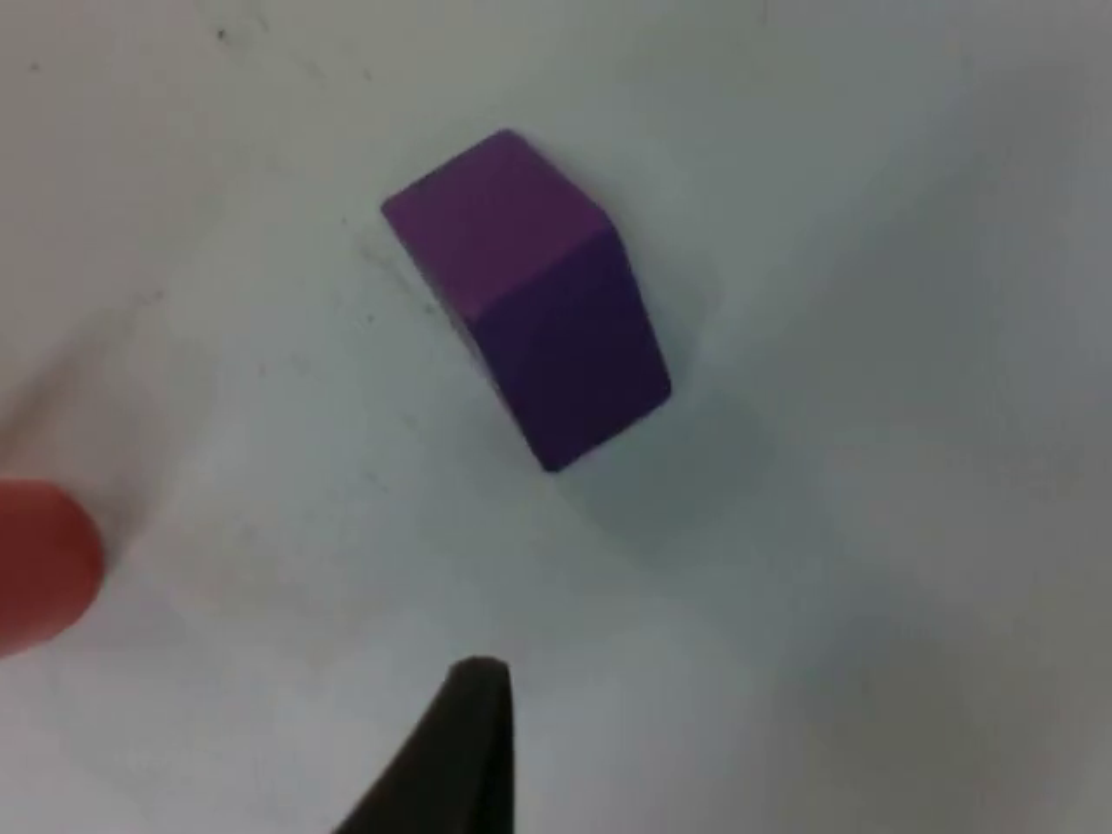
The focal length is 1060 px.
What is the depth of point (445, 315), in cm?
20.0
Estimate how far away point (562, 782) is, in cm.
19.8
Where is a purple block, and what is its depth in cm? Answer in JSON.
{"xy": [530, 296], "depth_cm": 16.9}
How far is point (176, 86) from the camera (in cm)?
19.6
